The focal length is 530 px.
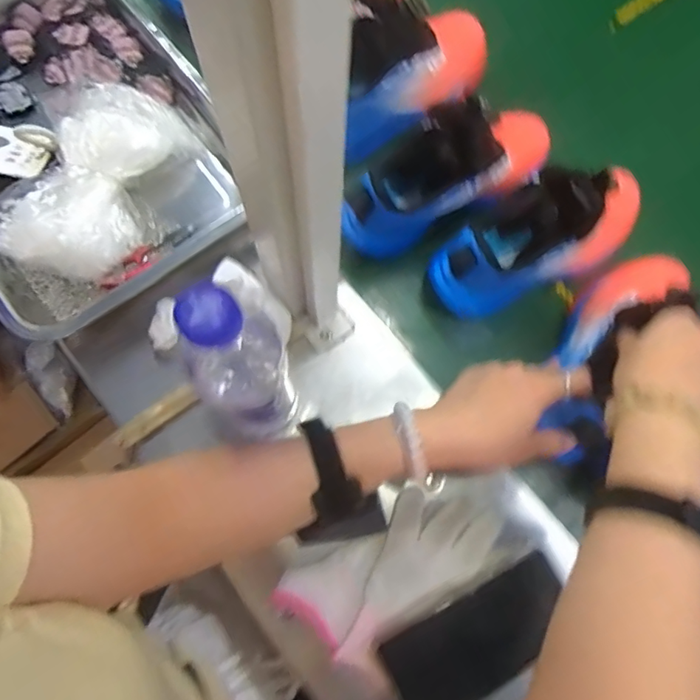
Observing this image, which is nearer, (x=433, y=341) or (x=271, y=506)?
(x=271, y=506)

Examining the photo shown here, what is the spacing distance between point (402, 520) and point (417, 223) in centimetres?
26.1

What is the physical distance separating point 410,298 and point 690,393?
266 millimetres

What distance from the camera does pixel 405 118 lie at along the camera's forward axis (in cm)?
53.3

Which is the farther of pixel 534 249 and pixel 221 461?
pixel 534 249

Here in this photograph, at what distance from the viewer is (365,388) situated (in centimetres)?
47.9

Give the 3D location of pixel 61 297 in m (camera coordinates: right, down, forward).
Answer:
(-0.259, -0.047, 0.471)

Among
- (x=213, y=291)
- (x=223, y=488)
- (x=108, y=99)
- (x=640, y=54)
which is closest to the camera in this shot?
(x=213, y=291)

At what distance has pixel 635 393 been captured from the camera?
33.5cm

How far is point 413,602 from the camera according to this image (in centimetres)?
41.0

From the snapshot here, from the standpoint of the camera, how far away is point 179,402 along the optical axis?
44.6 centimetres

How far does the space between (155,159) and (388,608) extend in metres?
0.431

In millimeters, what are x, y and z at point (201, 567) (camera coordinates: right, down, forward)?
(-104, 153, 369)

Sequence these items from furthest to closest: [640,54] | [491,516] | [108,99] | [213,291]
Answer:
[640,54]
[108,99]
[491,516]
[213,291]

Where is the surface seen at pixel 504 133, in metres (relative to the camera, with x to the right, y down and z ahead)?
(0.149, -0.208, 0.505)

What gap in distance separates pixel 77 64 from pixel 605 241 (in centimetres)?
54.2

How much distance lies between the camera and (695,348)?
1.169 feet

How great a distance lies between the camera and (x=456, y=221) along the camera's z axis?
49.6 cm

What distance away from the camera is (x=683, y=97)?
603 millimetres

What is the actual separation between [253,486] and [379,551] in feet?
0.399

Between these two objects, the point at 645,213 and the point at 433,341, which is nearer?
the point at 433,341

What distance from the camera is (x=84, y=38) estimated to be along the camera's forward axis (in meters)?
0.522

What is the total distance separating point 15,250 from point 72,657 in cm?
33.6
